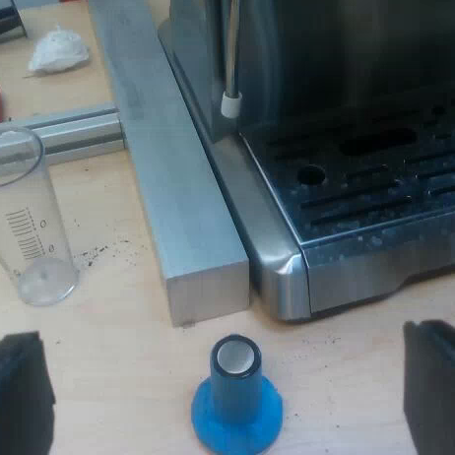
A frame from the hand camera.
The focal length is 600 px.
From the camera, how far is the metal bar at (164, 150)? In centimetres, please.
That's 41.7 centimetres.
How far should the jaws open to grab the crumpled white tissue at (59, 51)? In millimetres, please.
About 53 millimetres across.
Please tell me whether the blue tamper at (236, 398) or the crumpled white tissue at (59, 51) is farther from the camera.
The crumpled white tissue is deeper.
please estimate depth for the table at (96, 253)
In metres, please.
The depth is 0.428 metres.
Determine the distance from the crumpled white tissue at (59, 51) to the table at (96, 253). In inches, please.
9.6 inches
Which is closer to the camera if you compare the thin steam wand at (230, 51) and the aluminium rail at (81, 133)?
The thin steam wand is closer.
